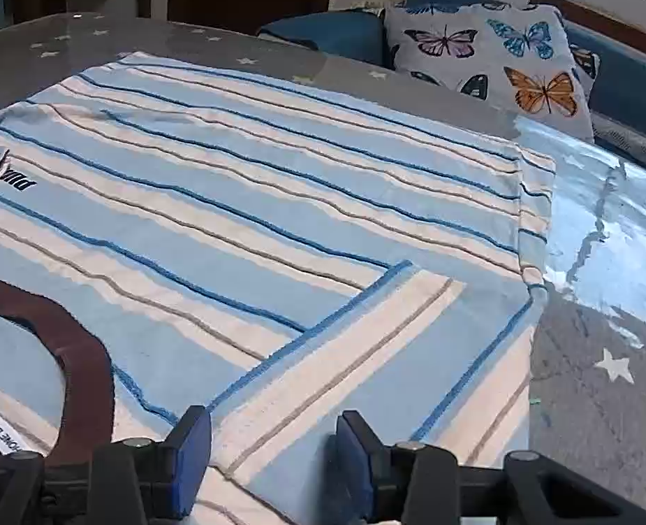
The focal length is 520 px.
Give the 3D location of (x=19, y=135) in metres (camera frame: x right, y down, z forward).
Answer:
(-0.218, -0.097, 0.325)

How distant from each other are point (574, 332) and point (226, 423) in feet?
0.604

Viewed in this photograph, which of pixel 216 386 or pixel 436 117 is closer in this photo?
pixel 216 386

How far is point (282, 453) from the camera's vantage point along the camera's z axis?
161 millimetres

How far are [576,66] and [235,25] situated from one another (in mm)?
1680

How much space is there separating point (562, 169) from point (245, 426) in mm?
393

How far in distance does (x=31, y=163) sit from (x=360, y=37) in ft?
4.454

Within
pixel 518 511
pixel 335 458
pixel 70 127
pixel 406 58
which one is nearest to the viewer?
pixel 518 511

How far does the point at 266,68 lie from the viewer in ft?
1.743

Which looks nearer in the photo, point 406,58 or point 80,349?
point 80,349

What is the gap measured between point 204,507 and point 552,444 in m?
0.136

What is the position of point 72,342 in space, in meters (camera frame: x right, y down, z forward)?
(-0.095, 0.030, 0.180)

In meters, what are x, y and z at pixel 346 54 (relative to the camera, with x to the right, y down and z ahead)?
(0.077, -0.594, 1.408)

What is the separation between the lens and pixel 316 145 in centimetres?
37.7

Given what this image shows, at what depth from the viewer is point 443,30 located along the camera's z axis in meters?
1.469

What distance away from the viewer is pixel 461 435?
0.174 meters

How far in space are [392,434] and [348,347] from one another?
0.142ft

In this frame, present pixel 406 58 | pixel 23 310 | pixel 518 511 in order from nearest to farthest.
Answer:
pixel 518 511 < pixel 23 310 < pixel 406 58

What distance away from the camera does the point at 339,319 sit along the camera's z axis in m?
0.218

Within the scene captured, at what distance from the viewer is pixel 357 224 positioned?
0.971 feet

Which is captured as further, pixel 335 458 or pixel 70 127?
pixel 70 127

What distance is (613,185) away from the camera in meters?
0.434

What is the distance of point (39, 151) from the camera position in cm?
31.3
